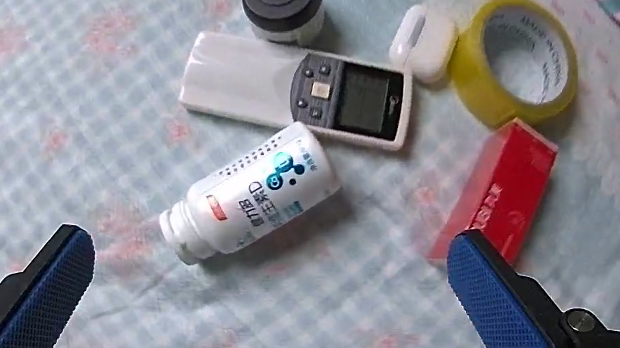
The distance separating the yellow tape roll at column 513, row 61 and the white-lidded jar at column 281, row 178 is roughly 20.5cm.
As for the white-lidded jar at column 281, row 178 and the yellow tape roll, the farther away is the yellow tape roll.
A gripper closing on the white-lidded jar at column 281, row 178 needs an opening of about 4.4cm.
